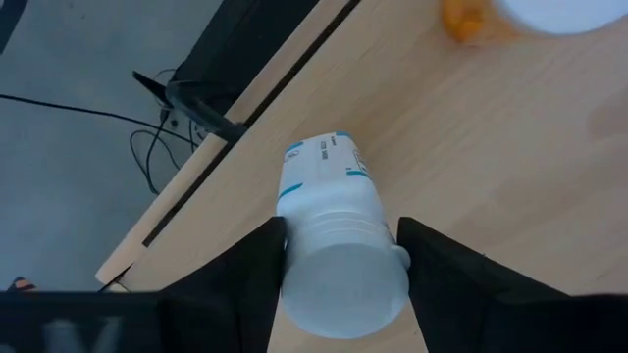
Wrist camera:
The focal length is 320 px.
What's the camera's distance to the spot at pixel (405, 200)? 172 mm
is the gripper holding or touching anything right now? yes, it seems to have a white bottle with a label between its two black fingers.
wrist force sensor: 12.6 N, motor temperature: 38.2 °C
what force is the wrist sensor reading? 12.6 N
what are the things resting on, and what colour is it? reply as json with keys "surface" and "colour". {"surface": "table", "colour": "light tan"}
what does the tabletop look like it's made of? it looks like light-coloured wood, or something with a wood finish.
